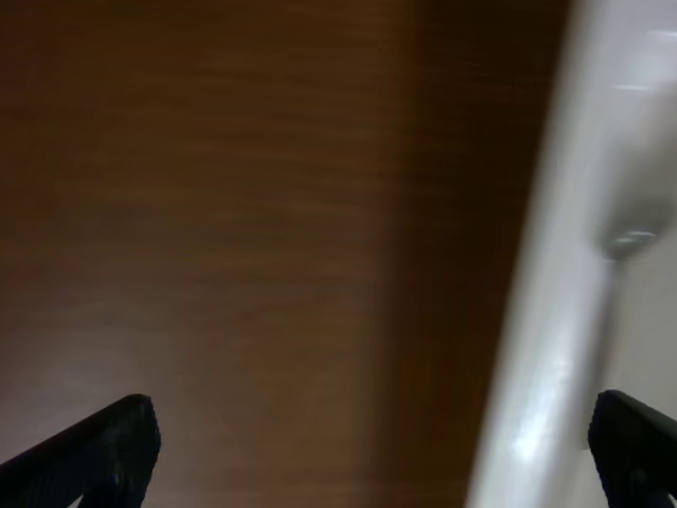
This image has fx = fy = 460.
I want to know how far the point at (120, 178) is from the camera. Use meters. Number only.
0.175

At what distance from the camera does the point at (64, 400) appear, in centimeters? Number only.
20.8

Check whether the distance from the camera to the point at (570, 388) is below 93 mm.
No.

